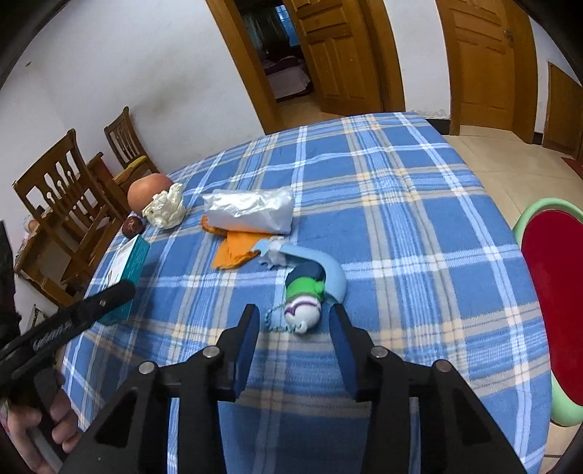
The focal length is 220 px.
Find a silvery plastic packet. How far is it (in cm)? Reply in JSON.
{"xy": [268, 209], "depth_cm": 15.8}
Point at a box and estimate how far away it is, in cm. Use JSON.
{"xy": [126, 265], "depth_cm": 16.3}
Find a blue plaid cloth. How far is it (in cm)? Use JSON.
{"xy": [440, 283], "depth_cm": 11.6}
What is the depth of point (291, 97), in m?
2.667
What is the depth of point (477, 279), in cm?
10.6
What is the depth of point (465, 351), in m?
0.087
